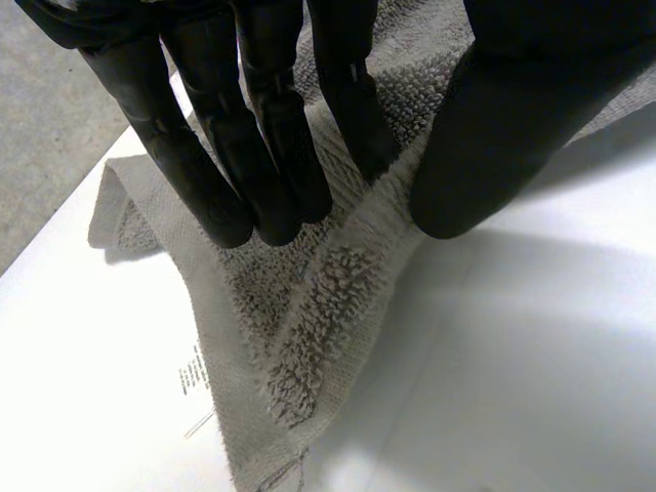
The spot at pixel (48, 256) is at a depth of 426 mm.
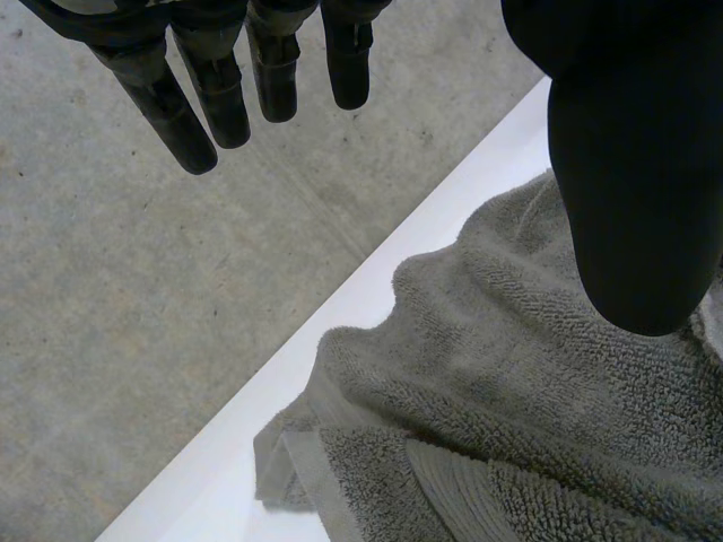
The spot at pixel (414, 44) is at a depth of 700 mm.
